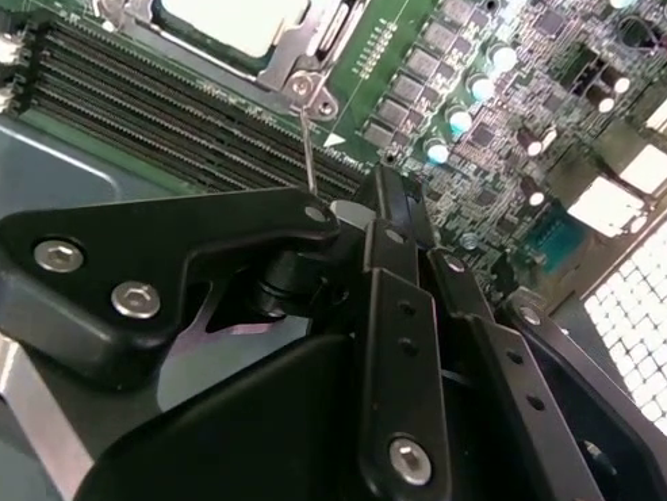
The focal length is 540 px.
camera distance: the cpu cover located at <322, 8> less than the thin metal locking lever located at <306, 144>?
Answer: yes
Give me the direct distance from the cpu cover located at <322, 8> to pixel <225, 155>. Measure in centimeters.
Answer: 6.8 centimeters
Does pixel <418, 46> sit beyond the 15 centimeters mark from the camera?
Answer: yes
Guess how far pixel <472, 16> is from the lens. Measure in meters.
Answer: 0.179 meters
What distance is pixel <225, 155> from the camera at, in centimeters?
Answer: 21.1 centimeters
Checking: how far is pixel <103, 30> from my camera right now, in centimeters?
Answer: 18.9 centimeters
